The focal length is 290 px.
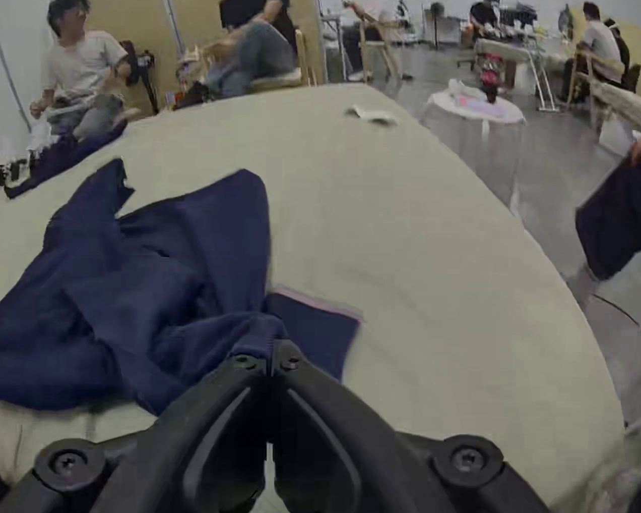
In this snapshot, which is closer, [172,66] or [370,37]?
[172,66]

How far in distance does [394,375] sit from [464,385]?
61 mm

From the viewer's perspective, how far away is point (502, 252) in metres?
0.31

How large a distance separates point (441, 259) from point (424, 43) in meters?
7.89

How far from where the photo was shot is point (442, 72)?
316.3 centimetres

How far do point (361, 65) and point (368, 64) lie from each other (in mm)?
83

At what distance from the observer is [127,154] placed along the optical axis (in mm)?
624

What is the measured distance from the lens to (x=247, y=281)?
10.84 inches

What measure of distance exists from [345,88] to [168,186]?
718mm

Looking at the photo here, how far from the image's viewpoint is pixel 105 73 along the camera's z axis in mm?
1044

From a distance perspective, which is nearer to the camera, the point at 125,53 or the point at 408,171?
the point at 408,171

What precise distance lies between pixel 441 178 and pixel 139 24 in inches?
85.42

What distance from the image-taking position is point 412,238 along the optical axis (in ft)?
1.09

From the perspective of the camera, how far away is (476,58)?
2.96 meters

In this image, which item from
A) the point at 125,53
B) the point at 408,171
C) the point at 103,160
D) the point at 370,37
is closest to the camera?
the point at 408,171

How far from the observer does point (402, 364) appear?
0.742 feet

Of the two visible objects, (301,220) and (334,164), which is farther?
(334,164)

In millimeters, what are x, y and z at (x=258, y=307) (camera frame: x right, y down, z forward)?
(-55, 48, 256)

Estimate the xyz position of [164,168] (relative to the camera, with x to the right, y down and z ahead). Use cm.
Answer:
(-32.6, -18.3, 52.0)

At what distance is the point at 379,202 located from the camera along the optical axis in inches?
15.16

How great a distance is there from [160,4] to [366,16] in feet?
6.67

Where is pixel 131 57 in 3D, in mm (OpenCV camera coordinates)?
(-1161, -1264, 1239)

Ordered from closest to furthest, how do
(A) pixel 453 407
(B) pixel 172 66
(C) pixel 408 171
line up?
(A) pixel 453 407 → (C) pixel 408 171 → (B) pixel 172 66
